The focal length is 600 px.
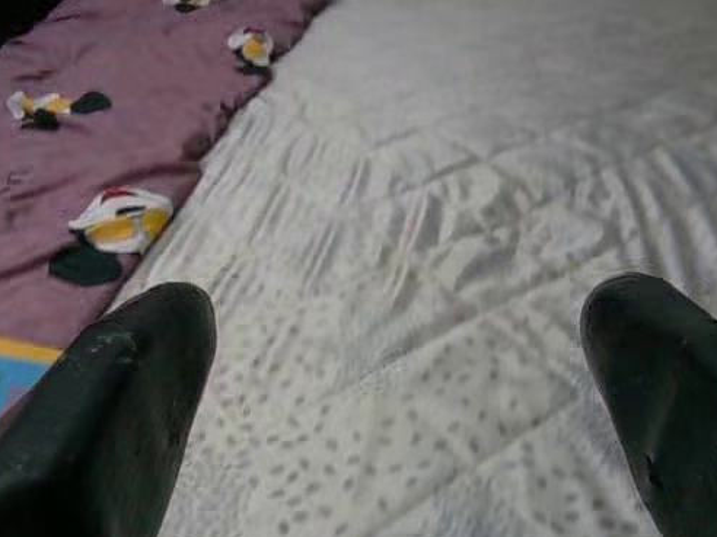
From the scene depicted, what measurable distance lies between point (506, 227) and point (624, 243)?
0.101 metres

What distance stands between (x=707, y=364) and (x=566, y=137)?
0.647m

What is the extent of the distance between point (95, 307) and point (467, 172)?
37.5cm

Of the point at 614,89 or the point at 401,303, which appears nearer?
the point at 401,303

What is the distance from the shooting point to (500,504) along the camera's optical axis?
1.052 feet

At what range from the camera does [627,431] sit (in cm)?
8.7

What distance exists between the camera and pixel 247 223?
559mm

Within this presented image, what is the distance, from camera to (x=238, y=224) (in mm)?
557

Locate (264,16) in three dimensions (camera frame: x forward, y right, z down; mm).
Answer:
(973, -154, -413)

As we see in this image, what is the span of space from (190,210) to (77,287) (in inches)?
5.67

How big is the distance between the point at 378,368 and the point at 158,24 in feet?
2.611

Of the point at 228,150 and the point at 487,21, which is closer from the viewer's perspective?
the point at 228,150

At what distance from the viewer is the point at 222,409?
38.3 centimetres

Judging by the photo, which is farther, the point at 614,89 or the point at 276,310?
the point at 614,89

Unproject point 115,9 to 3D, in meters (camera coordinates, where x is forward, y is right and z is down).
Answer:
(1.003, -0.410, -0.438)

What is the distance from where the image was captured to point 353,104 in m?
0.764

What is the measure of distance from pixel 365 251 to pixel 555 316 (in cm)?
16.8

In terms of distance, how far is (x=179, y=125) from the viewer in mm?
676

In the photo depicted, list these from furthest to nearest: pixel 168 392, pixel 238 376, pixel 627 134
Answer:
pixel 627 134 > pixel 238 376 > pixel 168 392

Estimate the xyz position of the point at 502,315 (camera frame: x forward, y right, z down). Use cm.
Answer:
(44.1, 10.7, 3.5)

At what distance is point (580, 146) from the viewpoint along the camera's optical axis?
0.648 meters

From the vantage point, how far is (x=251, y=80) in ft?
2.675

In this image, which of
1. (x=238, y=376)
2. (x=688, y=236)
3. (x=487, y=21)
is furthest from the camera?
(x=487, y=21)
